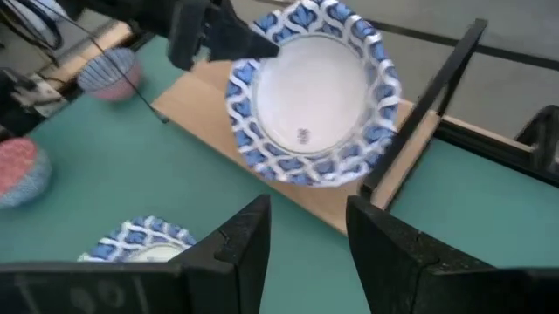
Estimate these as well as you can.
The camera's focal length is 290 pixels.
**Question:** How far are the gripper fingertips from the grey-blue patterned bowl at (148,240)? Answer in cm.
**Answer:** ~34 centimeters.

